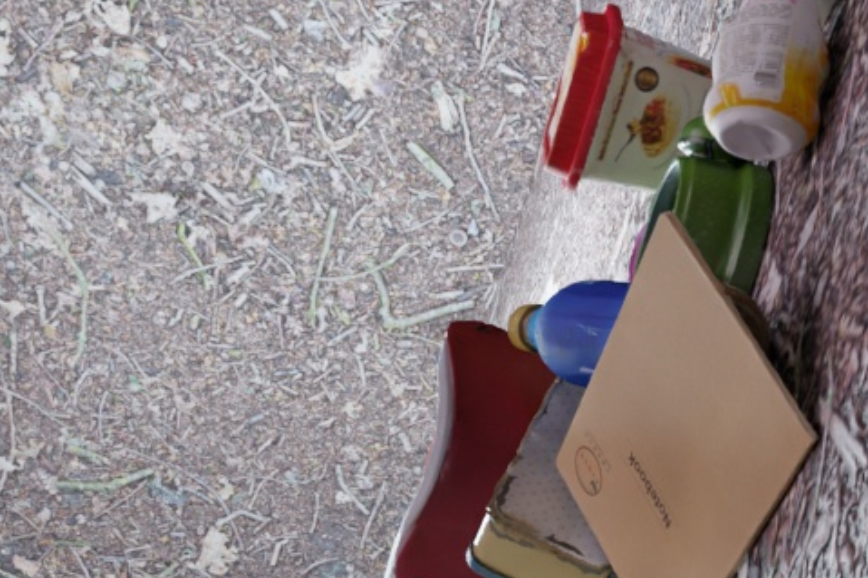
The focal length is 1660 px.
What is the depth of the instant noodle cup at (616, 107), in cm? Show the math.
Opposite edges: (620, 9), (567, 186)
True span: about 12.3 cm
Apparent span = sqrt((620 - 567)^2 + (186 - 9)^2) = 185 px
Distance from the camera = focal length * true span / apparent span = 1660 * 12.3 / 185 = 110.4 cm
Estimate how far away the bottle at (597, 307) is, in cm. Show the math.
Opposite edges: (520, 349), (740, 294)
True span: about 12.9 cm
Apparent span = sqrt((740 - 520)^2 + (349 - 294)^2) = 227 px
Distance from the camera = focal length * true span / apparent span = 1660 * 12.9 / 227 = 94.3 cm
